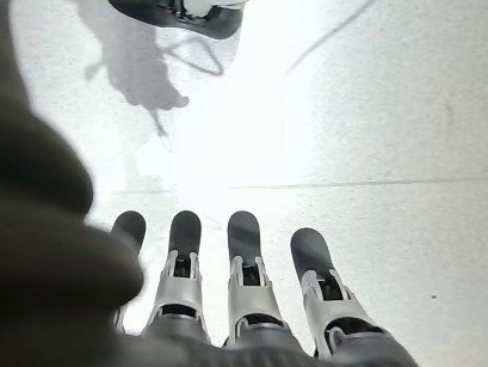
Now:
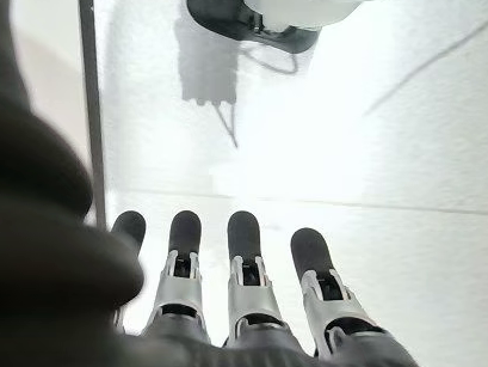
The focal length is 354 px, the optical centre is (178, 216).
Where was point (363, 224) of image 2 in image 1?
[301, 204]
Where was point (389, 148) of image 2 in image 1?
[318, 128]
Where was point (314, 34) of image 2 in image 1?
[237, 13]
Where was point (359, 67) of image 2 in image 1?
[283, 49]
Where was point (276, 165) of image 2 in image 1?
[213, 154]
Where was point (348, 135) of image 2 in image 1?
[279, 118]
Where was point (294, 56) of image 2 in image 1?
[218, 41]
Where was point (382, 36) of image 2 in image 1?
[301, 17]
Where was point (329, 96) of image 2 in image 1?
[257, 80]
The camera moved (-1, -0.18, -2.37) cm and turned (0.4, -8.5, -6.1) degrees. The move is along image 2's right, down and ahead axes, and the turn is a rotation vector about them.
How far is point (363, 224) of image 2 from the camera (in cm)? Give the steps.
In image 1: (301, 204)
Lens distortion: small
Without the rotation = (301, 204) rotated by (-0.4, 8.5, 6.1) degrees = (364, 223)
Disparity in x = 364 - 363 = 1 px, too small to triangulate
Depth by eye ~ 51.3 cm
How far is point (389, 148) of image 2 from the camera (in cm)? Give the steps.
In image 1: (318, 128)
Lens distortion: small
Without the rotation = (318, 128) rotated by (-0.4, 8.5, 6.1) degrees = (392, 143)
Disparity in y = 143 - 148 = -5 px, too small to triangulate
Depth by eye ~ 48.0 cm
